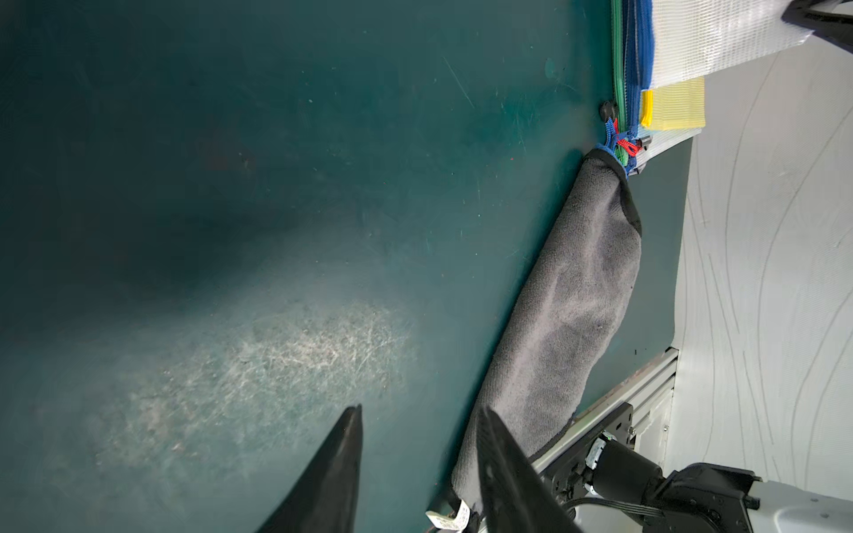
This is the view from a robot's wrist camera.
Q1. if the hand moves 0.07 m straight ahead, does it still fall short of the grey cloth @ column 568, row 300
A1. yes

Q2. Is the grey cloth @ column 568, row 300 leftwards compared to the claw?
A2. no

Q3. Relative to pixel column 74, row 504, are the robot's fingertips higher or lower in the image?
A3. higher

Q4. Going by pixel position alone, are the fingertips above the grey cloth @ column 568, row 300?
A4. no

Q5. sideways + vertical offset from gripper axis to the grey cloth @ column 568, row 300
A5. 0.137 m right; 0.071 m down

